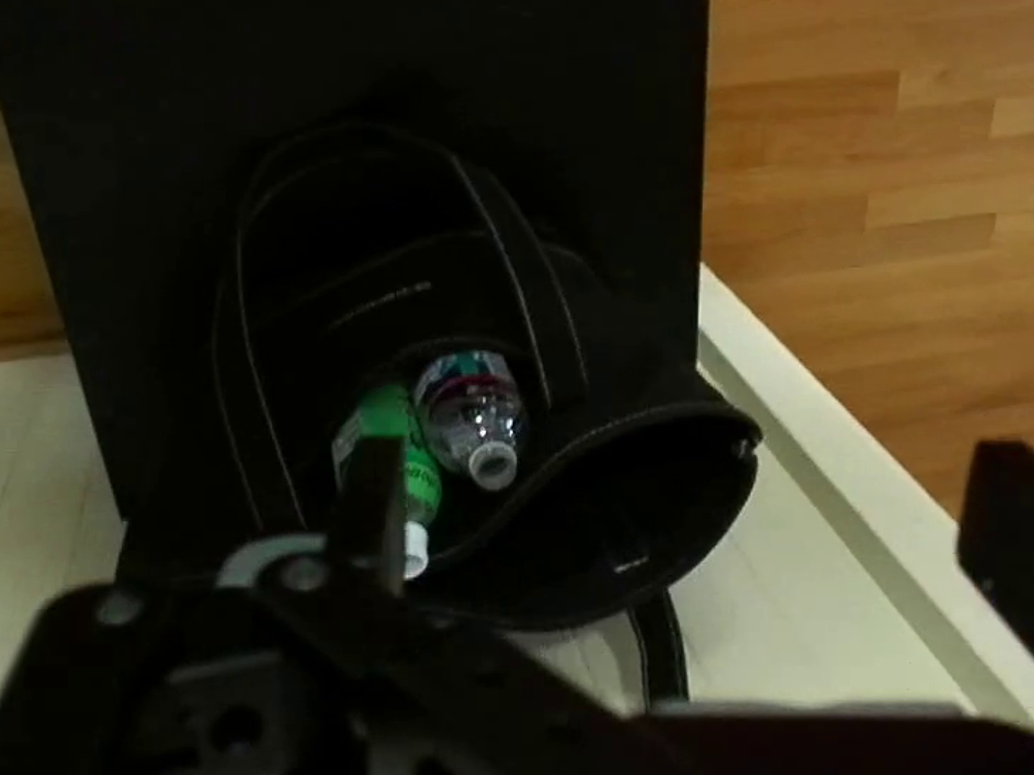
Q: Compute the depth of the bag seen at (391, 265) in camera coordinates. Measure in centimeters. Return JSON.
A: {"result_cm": 81.6}
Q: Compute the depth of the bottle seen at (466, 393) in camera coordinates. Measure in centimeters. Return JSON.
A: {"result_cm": 64.6}
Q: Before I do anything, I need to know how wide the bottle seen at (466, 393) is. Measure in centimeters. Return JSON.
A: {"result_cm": 6.7}
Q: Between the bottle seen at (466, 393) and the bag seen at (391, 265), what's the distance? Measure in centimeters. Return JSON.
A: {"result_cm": 20.4}
